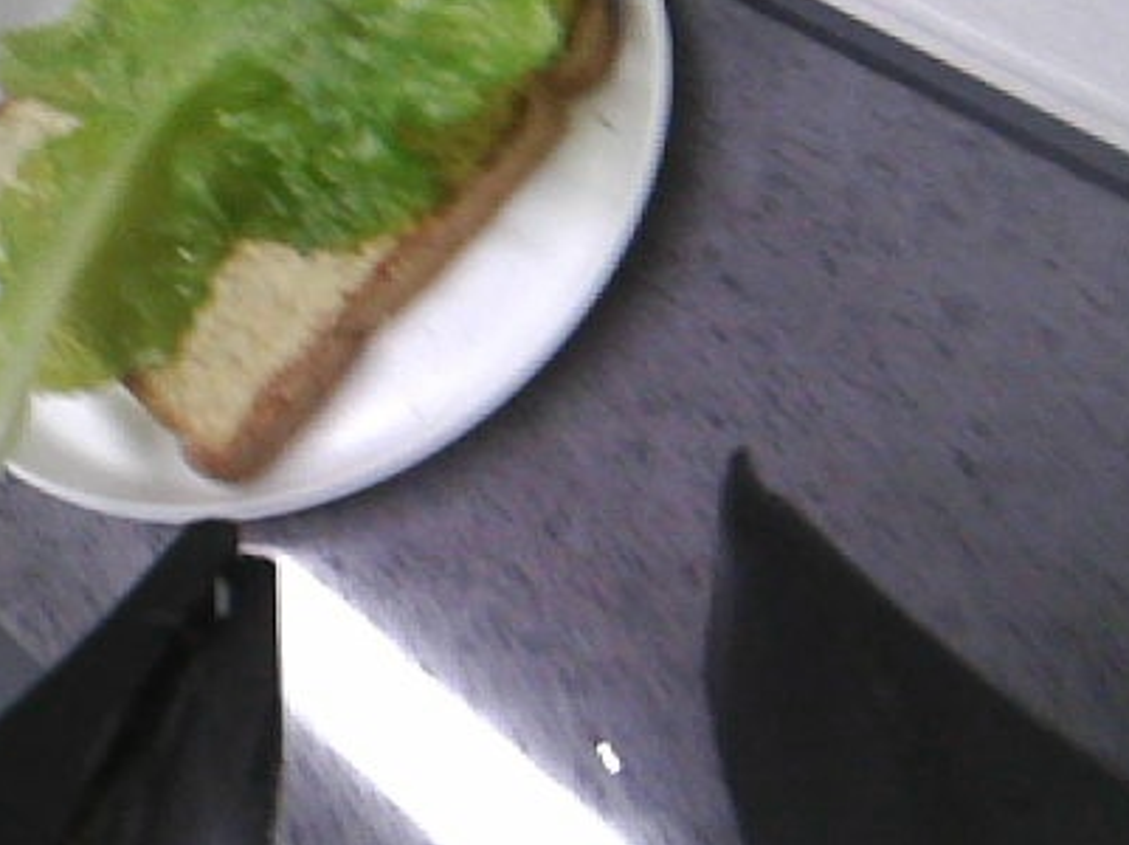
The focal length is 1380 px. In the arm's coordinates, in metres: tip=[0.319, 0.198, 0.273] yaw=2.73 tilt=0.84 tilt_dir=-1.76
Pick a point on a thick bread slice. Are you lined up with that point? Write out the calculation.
Thick bread slice: at (288, 316)
Where the gripper would land if lowered vertically: (704, 770)
Offset right in the picture ≈ -0.073 m
Offset up in the picture ≈ 0.086 m
Picture right, in the arm's axes = (cos(yaw), sin(yaw)) = (cos(2.73), sin(2.73)) = (-0.916, 0.400)
Picture up, in the arm's axes = (-sin(yaw), cos(yaw)) = (-0.400, -0.916)
Move = offset right * picture right + offset up * picture up = -0.073 * (-0.916, 0.400) + 0.086 * (-0.400, -0.916) = (0.032, -0.108) m
Target = tip + move = (0.319, 0.198) + (0.032, -0.108) = (0.351, 0.090) m
Distance to move = sqrt(0.032^2 + (-0.108)^2) = 0.113 m
Lined up (within 0.02 m)? 0.113 >= 0.02, so no
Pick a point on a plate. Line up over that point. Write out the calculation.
Plate: at (519, 288)
Where the gripper would land if lowered vertically: (704, 770)
Offset right in the picture ≈ -0.028 m
Offset up in the picture ≈ 0.094 m
Picture right, in the arm's axes = (cos(yaw), sin(yaw)) = (cos(2.73), sin(2.73)) = (-0.916, 0.400)
Picture up, in the arm's axes = (-sin(yaw), cos(yaw)) = (-0.400, -0.916)
Move = offset right * picture right + offset up * picture up = -0.028 * (-0.916, 0.400) + 0.094 * (-0.400, -0.916) = (-0.012, -0.097) m
Target = tip + move = (0.319, 0.198) + (-0.012, -0.097) = (0.307, 0.101) m
Distance to move = sqrt((-0.012)^2 + (-0.097)^2) = 0.098 m
Lined up already (within 0.02 m)? 0.098 >= 0.02, so no
